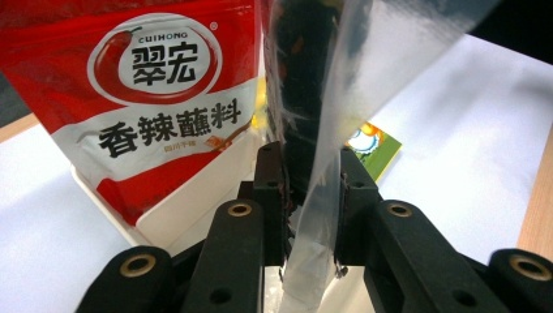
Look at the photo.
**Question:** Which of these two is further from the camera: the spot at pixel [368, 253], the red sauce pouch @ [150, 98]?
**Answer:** The red sauce pouch @ [150, 98] is further.

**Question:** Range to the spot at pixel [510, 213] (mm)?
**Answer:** Looks like 305 mm.

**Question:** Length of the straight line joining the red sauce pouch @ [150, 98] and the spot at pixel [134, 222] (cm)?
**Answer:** They're about 11.2 cm apart.

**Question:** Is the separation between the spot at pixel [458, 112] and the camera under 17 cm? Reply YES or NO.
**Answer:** NO

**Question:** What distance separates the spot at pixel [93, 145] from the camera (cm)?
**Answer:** It's roughly 19.6 cm from the lens.

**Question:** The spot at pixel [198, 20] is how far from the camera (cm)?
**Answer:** About 17.5 cm.

